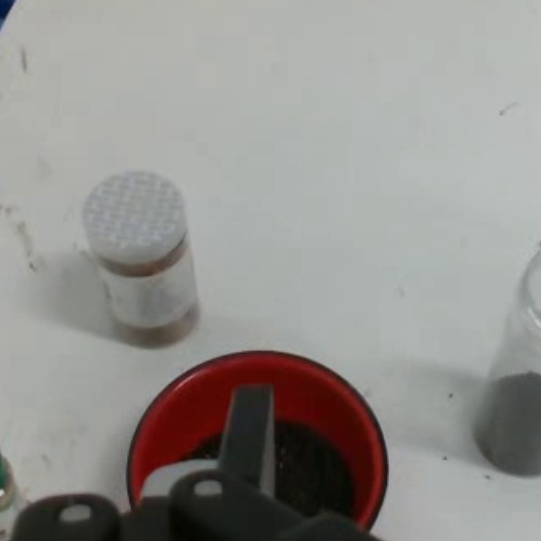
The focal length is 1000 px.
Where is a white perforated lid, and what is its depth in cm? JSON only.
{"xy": [134, 210], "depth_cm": 63.8}
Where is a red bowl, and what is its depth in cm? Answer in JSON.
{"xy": [315, 396], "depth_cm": 65.0}
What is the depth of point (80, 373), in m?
0.704
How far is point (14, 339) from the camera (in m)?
0.719
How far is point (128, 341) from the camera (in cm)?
72.0
